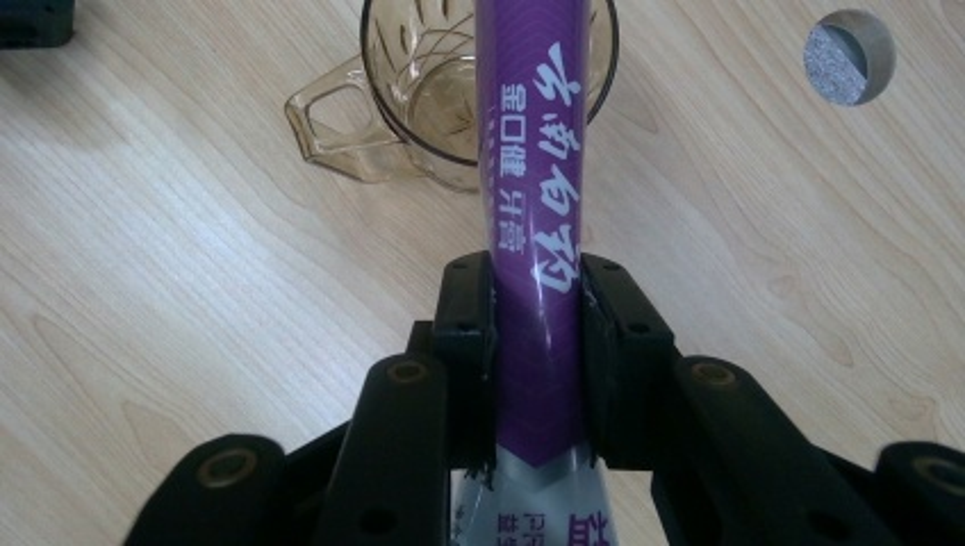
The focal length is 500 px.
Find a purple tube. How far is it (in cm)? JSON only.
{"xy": [531, 30], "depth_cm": 8.3}
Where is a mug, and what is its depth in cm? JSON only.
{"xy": [410, 73], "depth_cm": 22.3}
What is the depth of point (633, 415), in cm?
8.0
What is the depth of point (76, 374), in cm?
23.8
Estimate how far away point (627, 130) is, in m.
0.251
